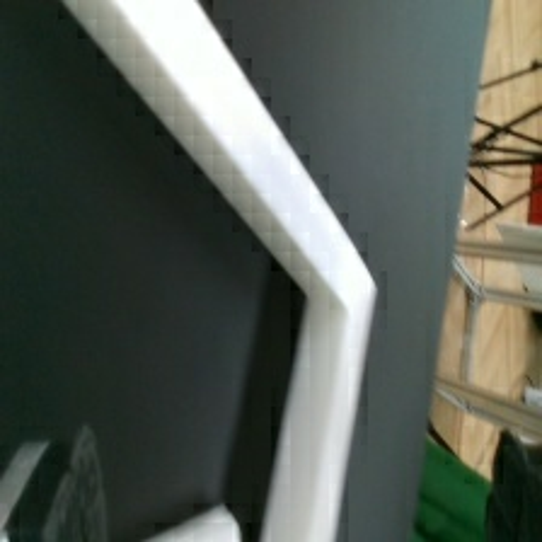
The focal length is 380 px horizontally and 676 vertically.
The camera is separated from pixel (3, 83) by 13 centimeters.
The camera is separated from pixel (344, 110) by 25 centimeters.
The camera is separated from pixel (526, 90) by 227 centimeters.
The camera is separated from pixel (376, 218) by 28 centimeters.
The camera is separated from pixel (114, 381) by 16 centimeters.
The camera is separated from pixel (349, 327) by 22 centimeters.
